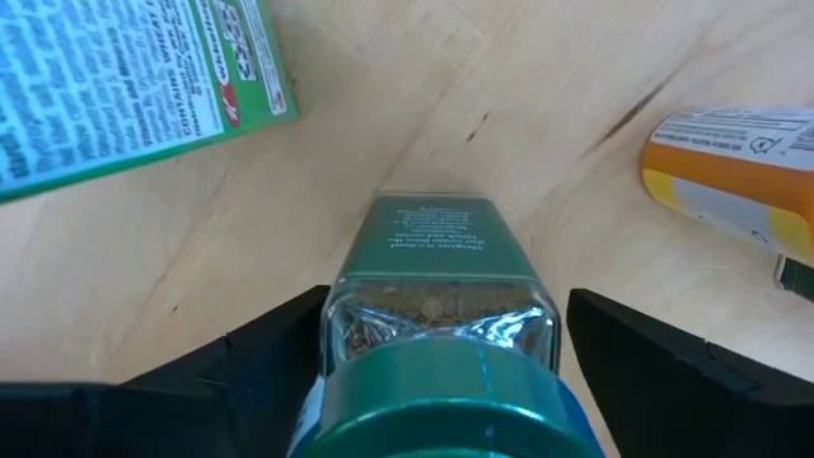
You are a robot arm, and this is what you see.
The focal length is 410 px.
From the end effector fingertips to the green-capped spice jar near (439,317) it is 4 centimeters.
